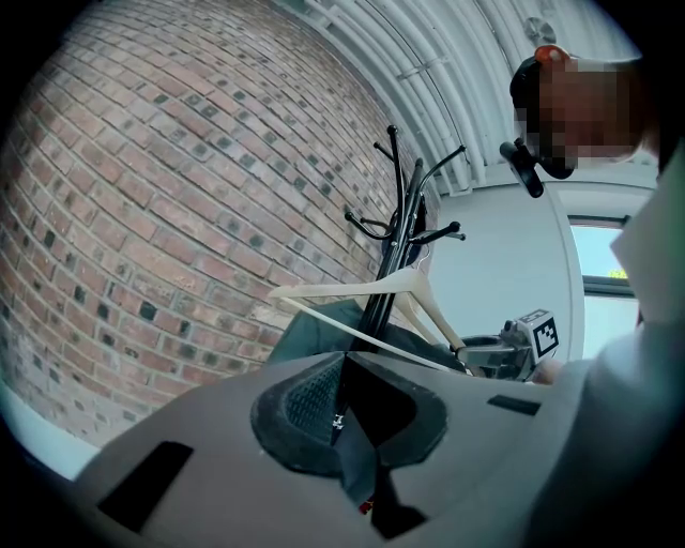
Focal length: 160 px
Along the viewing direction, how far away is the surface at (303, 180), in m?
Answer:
0.494 m.
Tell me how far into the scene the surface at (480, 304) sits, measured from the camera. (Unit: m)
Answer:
0.928 m.
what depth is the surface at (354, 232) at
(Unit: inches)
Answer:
26.2 in from the camera.
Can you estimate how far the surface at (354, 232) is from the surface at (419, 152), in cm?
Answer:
Roughly 114.9 cm.
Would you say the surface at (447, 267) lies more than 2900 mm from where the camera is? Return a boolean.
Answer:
False
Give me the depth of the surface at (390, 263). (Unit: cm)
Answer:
It's about 33.4 cm away.
